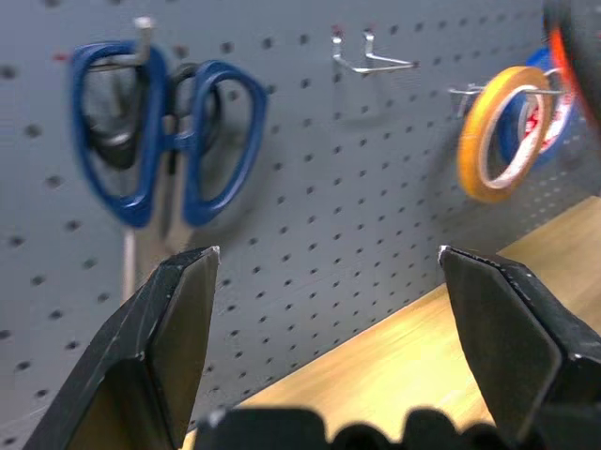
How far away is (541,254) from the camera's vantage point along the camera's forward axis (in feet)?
1.558

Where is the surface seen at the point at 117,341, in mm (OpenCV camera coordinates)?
(-32, 20, 64)

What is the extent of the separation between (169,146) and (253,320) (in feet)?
0.556

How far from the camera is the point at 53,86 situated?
0.161 m

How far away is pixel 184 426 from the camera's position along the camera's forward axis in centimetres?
7.4

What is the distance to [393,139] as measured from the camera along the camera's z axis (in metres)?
0.292

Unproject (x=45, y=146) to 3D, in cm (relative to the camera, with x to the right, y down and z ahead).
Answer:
(-11.7, -3.7, 16.8)

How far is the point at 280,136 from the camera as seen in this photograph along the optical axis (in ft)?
0.763

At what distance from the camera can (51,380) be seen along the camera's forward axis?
226 millimetres

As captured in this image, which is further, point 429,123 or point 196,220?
point 429,123

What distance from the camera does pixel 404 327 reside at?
384mm

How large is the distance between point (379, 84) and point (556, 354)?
0.767 feet

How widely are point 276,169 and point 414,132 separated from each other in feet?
0.428

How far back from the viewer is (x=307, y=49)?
0.219 meters

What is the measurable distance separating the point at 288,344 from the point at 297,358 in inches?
0.98

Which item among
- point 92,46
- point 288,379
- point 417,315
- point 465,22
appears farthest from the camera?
point 417,315

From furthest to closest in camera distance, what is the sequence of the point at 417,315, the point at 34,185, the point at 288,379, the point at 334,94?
the point at 417,315 > the point at 288,379 > the point at 334,94 > the point at 34,185

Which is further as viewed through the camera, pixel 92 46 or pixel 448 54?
pixel 448 54

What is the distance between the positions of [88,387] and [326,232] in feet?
0.797

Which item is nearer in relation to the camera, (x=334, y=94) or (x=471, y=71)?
(x=334, y=94)

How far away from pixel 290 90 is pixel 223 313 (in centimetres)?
16.2

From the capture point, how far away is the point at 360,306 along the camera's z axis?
0.361 meters

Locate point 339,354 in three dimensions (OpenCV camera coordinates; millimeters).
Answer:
(38, 124, 359)
